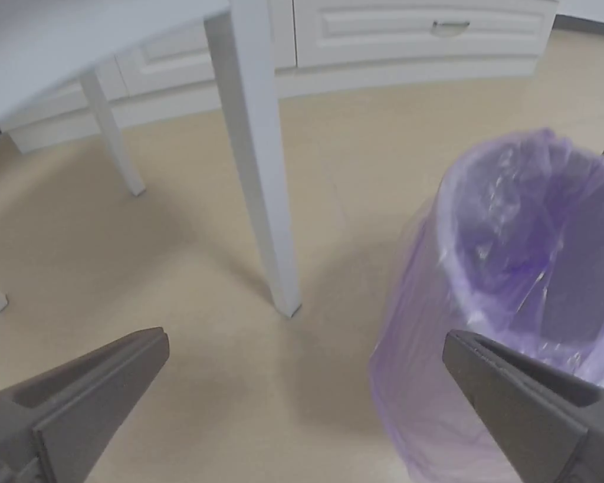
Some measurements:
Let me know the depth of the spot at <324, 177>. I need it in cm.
I'd say 53.7 centimetres.
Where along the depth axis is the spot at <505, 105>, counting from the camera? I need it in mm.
It's 657 millimetres away.
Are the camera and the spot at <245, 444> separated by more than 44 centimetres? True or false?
False
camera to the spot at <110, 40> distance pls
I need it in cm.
The spot at <110, 40> sits about 7.9 centimetres away.
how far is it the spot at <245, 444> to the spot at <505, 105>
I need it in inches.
Approximately 35.2 inches.
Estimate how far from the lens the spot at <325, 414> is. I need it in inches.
12.8 inches, roughly.
